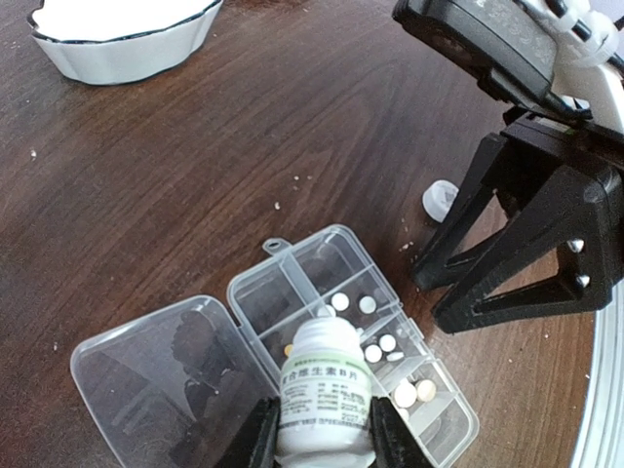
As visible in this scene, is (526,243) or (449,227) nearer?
(526,243)

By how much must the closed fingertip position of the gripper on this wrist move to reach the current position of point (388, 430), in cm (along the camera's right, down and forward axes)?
(1.6, -0.6, -2.1)

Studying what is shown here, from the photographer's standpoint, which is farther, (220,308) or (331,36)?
(331,36)

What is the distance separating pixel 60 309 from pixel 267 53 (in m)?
0.219

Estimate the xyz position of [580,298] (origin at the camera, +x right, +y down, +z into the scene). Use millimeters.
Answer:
(105, 22, 103)

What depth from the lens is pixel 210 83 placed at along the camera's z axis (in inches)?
7.54

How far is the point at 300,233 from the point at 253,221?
2.5cm

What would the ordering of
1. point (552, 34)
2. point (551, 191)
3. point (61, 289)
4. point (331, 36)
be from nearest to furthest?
point (552, 34) < point (551, 191) < point (61, 289) < point (331, 36)

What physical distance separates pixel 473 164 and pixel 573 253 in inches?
2.51

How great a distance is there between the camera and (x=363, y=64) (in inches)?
9.76

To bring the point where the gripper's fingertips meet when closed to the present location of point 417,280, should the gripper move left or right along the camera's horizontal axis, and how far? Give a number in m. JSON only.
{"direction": "right", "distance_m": 0.045}

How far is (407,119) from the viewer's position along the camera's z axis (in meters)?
0.233

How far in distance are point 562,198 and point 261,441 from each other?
0.114 m

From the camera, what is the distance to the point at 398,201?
195 mm

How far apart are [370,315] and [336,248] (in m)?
0.038

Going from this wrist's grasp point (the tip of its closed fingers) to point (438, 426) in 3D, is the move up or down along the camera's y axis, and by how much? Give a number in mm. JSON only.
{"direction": "down", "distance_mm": 39}

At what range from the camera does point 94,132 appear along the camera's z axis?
0.503ft

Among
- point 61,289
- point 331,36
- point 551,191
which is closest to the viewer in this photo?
point 551,191

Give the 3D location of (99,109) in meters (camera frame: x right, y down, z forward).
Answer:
(-0.137, -0.083, 0.160)

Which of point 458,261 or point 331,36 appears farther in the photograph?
point 331,36

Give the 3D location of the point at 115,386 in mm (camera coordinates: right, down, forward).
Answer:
(-87, 60, 112)

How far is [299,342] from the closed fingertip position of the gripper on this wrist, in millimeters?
24

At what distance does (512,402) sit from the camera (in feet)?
0.535

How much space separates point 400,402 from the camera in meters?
0.139

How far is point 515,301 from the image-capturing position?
11.8 cm

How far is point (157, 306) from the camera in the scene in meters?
0.131

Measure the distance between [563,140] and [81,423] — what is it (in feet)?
0.744
